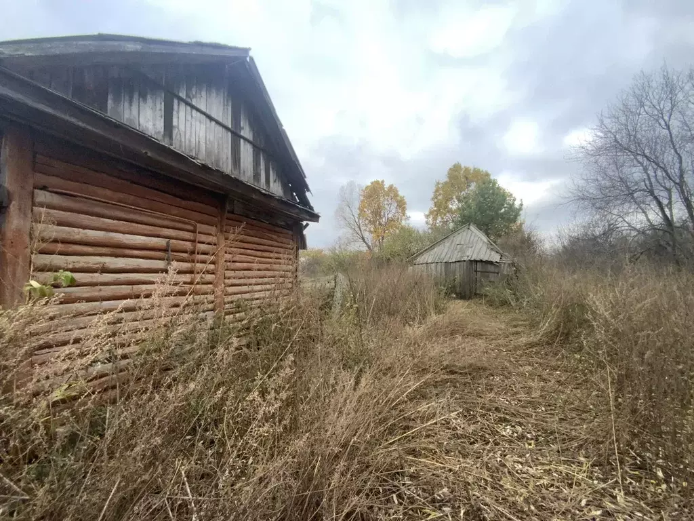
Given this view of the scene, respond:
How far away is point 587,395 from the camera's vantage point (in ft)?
12.0

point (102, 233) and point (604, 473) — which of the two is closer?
point (604, 473)

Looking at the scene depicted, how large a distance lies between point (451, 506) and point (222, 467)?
1.71 meters

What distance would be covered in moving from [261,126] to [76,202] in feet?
13.6

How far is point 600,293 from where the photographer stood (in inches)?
190

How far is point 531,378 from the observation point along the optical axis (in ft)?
15.5

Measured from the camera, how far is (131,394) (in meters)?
2.23

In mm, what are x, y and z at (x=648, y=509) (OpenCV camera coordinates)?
(2228, 1837, 2252)

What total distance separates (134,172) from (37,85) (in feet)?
4.45

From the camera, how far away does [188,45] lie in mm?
4305

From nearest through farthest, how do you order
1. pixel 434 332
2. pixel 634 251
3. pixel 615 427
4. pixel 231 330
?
pixel 615 427 → pixel 231 330 → pixel 434 332 → pixel 634 251

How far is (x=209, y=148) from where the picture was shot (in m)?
4.98

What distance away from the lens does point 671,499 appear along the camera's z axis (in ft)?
7.33

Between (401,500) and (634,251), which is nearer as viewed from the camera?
(401,500)

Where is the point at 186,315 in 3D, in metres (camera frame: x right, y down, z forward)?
(-1.48, 0.51, 2.82)

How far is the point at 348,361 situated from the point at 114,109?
4028 mm

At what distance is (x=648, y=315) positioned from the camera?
11.5 ft

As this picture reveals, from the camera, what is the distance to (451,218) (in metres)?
30.2

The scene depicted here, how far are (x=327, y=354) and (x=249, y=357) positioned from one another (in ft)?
3.00

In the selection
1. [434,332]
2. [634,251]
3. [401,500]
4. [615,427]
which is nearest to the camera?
[401,500]

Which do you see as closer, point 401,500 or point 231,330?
point 401,500

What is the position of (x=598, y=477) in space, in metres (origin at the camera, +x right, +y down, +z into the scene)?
(2.13, 1.84, 2.58)

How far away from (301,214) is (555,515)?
19.5ft
